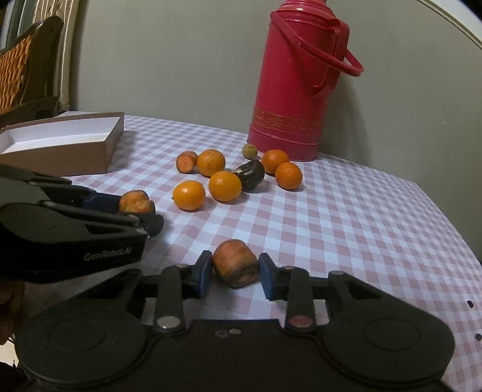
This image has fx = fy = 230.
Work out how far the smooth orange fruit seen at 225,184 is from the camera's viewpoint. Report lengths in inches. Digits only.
9.4
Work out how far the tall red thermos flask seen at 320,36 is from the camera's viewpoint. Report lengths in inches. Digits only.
11.3
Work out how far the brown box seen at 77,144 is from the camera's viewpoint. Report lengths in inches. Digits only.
9.1
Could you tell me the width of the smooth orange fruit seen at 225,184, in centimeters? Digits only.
3.6
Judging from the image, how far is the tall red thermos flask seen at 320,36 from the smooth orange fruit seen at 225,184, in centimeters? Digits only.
31.6
